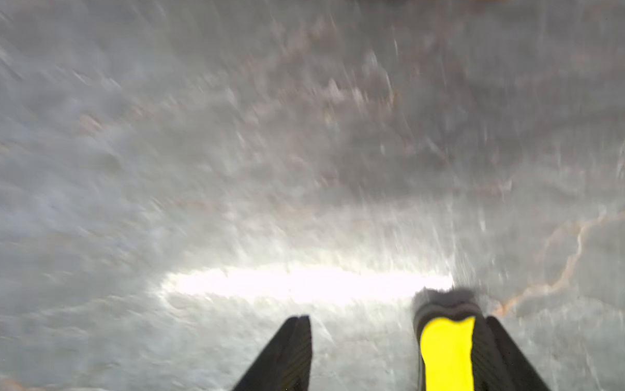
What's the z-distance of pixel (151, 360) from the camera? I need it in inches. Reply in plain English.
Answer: Pixel (151, 360) lies at roughly 8.8 in from the camera.
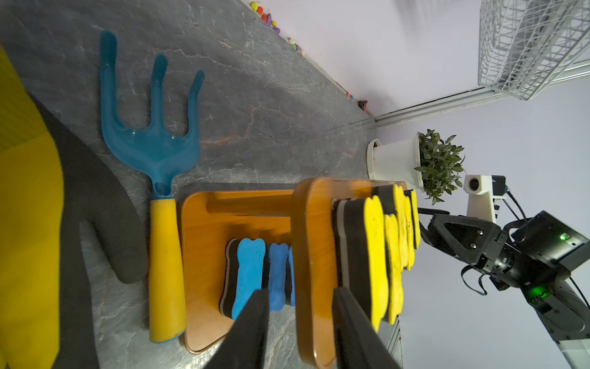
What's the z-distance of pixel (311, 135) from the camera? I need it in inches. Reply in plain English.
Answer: Pixel (311, 135) lies at roughly 15.2 in from the camera.
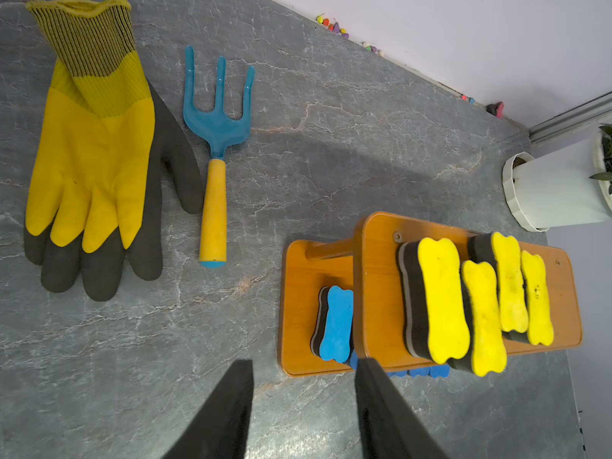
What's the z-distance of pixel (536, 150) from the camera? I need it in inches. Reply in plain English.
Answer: Pixel (536, 150) lies at roughly 26.7 in from the camera.
